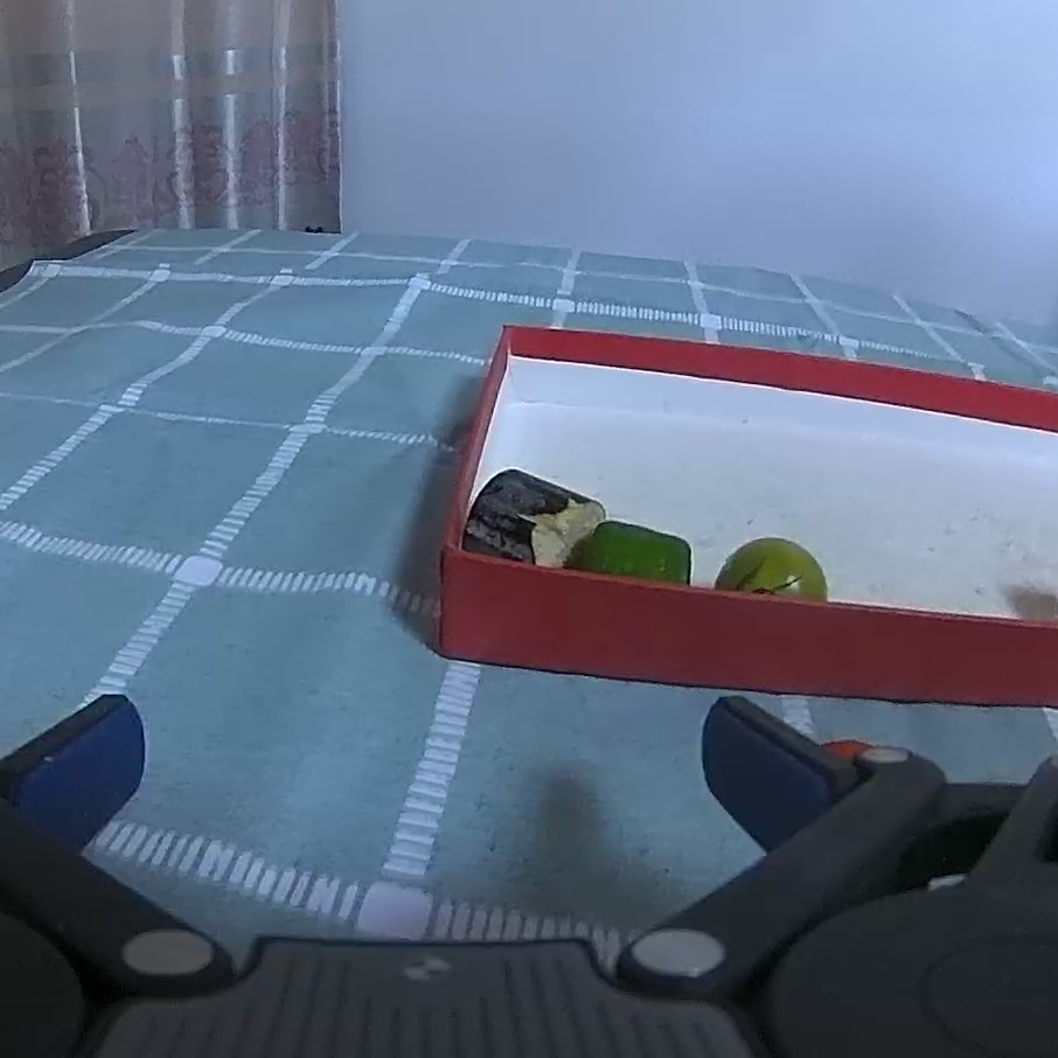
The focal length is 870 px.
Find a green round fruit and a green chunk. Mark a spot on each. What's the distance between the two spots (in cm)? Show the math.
Green round fruit: at (775, 568), depth: about 21.6 cm
Green chunk: at (639, 551), depth: about 22.5 cm
Difference in the image plane: about 3.6 cm
Depth difference = 22.5 - 21.6 = 0.9 cm
Straight-line distance = sqrt(difference in the image plane^2 + depth difference^2) = sqrt(3.6^2 + 0.9^2) = 3.7 cm
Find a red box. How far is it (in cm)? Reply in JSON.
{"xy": [659, 415], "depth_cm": 37.3}
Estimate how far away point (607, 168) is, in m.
1.14
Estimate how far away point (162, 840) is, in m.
0.17
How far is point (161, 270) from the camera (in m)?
0.57
